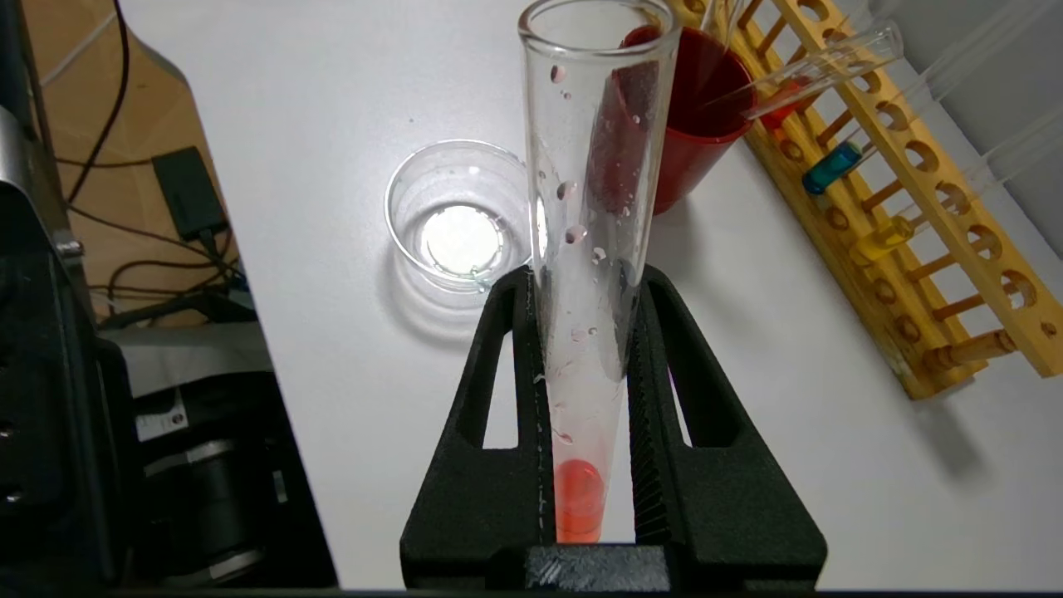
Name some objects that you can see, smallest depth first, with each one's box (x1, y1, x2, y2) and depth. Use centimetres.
1. clear plastic cup: [385, 140, 531, 295]; 33.2 cm
2. wooden test tube rack: [732, 0, 1063, 399]; 35.5 cm
3. black power adapter: [152, 147, 228, 243]; 109.8 cm

